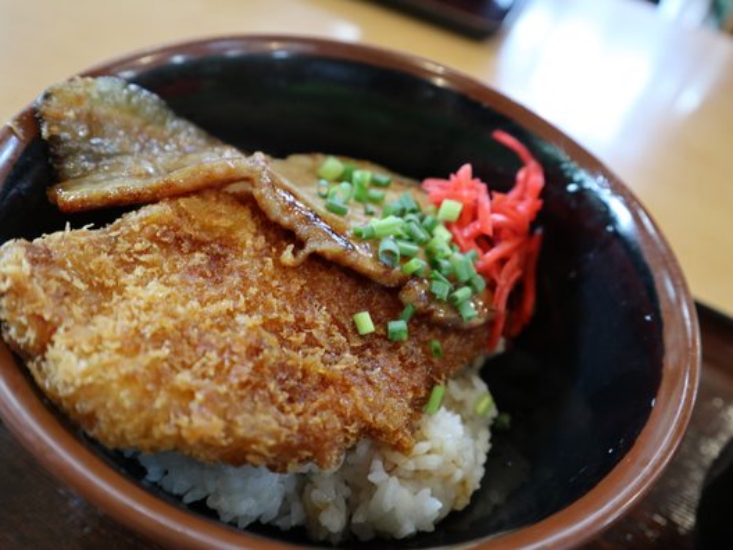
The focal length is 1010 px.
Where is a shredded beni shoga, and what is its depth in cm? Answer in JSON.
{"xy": [497, 234], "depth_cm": 26.5}
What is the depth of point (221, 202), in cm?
23.1
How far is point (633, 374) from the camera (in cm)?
23.5
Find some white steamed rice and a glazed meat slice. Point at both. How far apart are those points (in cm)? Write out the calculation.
White steamed rice: at (354, 482), depth ~ 23.2 cm
Glazed meat slice: at (182, 160), depth ~ 24.0 cm
Difference across the image ~ 8.5 cm
Depth difference = 24.0 - 23.2 = 0.8 cm
Distance = sqrt(difference across the image**2 + depth difference**2) = sqrt(8.5**2 + 0.8**2) = 8.5 cm
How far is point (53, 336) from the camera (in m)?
0.198
